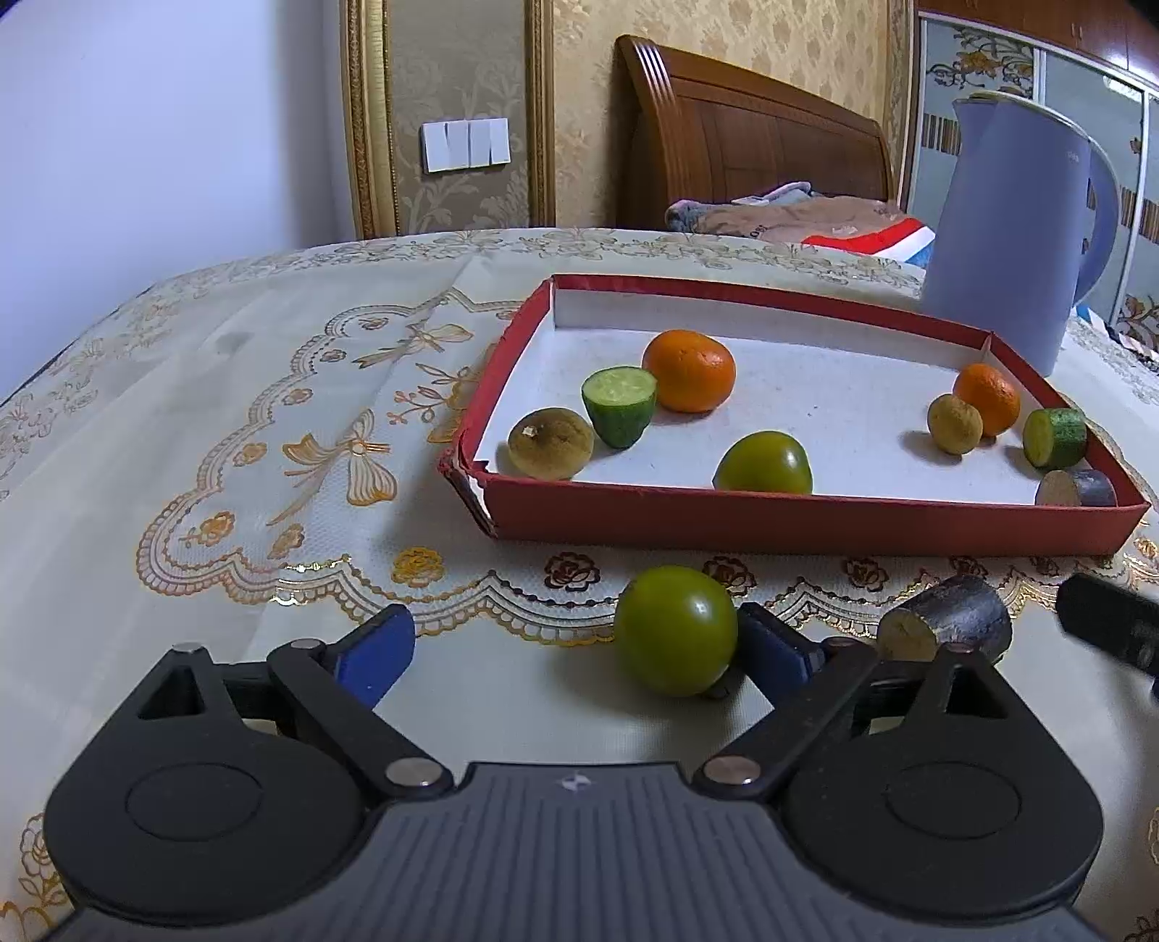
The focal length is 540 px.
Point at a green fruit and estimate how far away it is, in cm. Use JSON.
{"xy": [674, 616], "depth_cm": 12.2}
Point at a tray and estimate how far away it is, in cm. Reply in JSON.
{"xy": [847, 377], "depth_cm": 28.5}
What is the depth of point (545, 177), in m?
0.942
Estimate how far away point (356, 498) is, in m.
0.200
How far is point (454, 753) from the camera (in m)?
0.127
